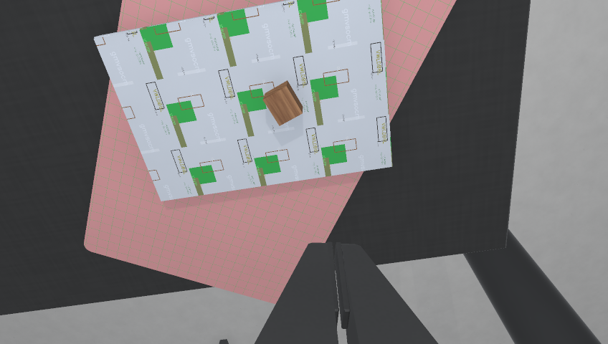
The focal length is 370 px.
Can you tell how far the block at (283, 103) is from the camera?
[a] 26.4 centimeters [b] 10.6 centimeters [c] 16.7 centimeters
a

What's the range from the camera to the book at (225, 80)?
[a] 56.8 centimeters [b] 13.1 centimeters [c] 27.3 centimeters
c

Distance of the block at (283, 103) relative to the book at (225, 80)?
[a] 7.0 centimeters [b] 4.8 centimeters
b

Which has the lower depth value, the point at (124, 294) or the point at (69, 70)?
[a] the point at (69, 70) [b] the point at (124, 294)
a

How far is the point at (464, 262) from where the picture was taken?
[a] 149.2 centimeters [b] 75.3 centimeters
a

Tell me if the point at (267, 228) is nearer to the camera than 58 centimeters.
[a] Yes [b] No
a

